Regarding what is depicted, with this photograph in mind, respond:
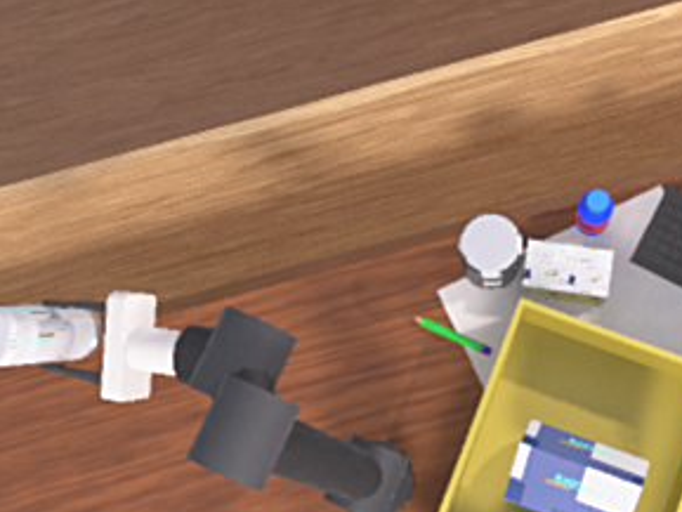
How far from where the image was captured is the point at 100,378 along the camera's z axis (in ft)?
4.18

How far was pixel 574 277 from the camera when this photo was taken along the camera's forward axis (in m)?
1.53

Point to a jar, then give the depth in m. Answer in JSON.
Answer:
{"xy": [492, 251], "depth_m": 1.503}

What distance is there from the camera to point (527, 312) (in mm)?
1534

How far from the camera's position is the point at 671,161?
2.26 m

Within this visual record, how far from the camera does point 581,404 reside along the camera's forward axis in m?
1.56

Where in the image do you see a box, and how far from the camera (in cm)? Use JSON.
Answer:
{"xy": [576, 480], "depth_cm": 139.1}

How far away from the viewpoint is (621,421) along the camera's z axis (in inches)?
61.05

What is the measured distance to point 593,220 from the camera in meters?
1.55

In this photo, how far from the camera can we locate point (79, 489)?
1.64 m
